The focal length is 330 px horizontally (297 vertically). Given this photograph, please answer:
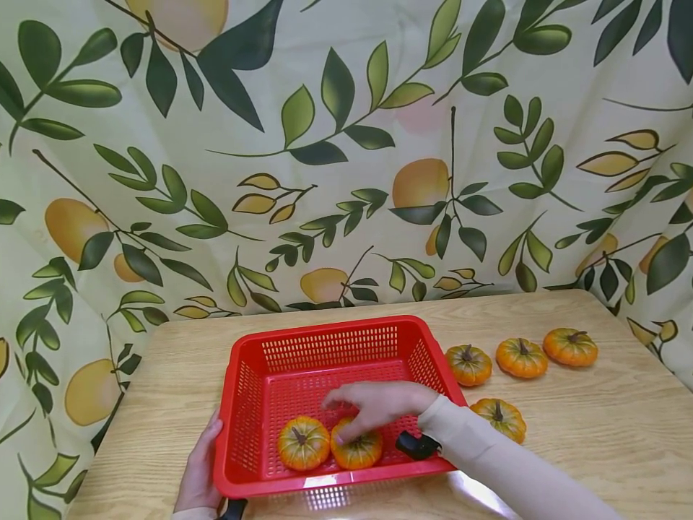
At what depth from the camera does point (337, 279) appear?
2.356ft

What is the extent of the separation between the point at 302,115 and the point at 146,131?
0.230m

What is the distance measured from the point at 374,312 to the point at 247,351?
30.2cm

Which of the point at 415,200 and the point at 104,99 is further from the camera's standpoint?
the point at 415,200

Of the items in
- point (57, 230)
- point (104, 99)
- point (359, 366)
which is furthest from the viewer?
point (359, 366)

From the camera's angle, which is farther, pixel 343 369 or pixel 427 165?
pixel 343 369

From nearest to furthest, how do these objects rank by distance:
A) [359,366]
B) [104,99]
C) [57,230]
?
[104,99] < [57,230] < [359,366]

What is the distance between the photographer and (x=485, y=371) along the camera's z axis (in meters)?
0.592

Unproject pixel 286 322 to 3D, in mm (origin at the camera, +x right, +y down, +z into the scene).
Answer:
(-137, 159, 758)

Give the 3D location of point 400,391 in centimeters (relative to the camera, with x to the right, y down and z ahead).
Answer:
(7.0, 19.0, 43.9)

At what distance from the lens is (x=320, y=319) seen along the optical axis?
2.471ft

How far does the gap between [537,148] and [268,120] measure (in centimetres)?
44.6

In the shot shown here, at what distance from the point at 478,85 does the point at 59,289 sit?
68.2 centimetres

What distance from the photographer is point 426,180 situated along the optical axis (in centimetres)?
55.7

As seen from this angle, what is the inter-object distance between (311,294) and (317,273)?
2.72 inches

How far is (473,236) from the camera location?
704 mm

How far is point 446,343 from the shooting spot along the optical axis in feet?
2.226

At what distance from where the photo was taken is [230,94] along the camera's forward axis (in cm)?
43.9

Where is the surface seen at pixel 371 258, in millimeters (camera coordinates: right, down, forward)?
(51, -4, 686)

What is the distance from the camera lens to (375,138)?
1.666 ft

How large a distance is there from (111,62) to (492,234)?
2.300 feet

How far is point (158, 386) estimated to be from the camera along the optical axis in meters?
0.636
